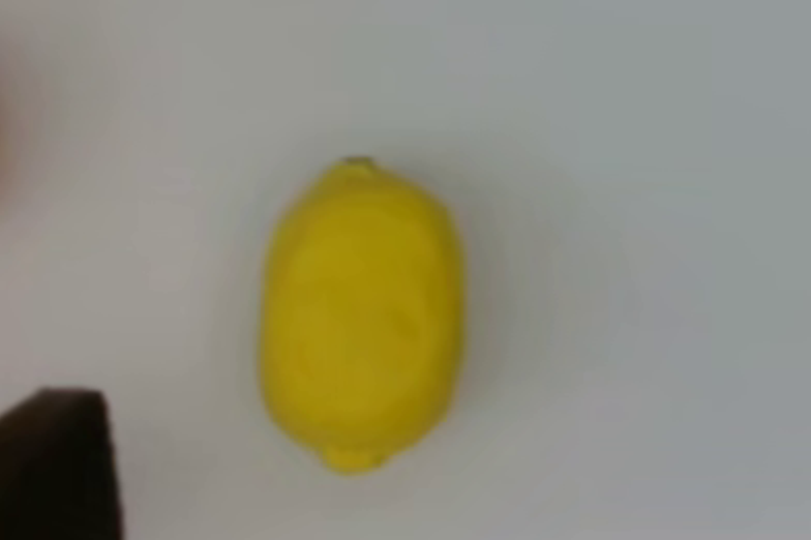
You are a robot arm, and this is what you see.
> Please report the distance between the fingertips and the lemon.
About 0.226 meters.
